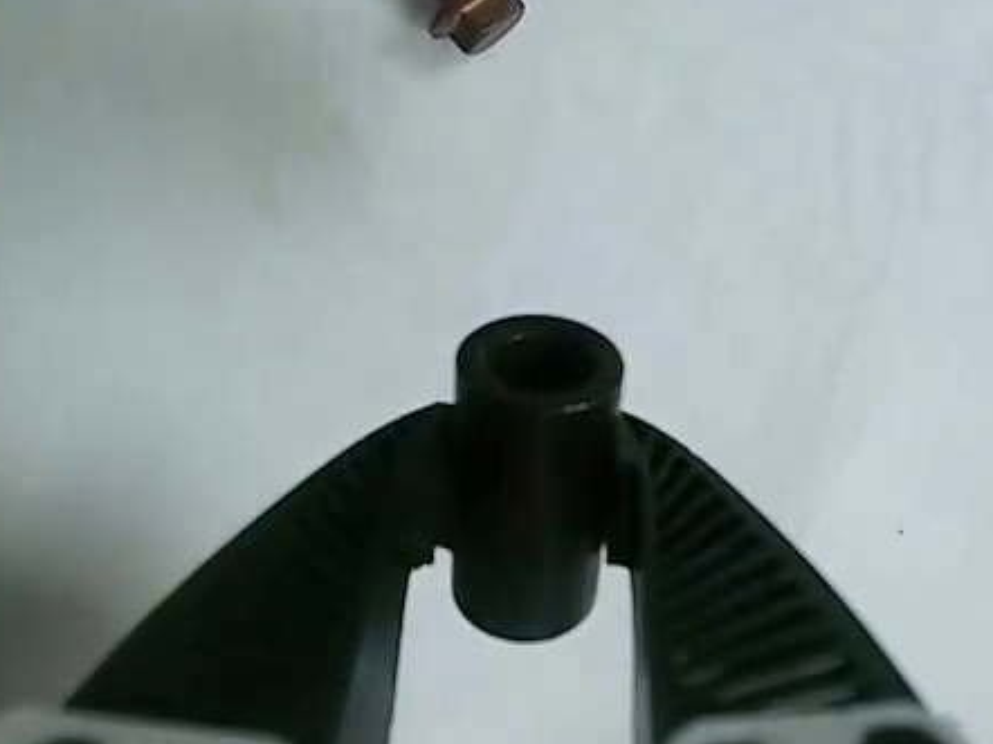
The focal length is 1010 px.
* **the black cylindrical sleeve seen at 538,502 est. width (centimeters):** 2.1
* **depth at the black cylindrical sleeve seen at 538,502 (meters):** 0.123
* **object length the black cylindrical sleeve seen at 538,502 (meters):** 0.043
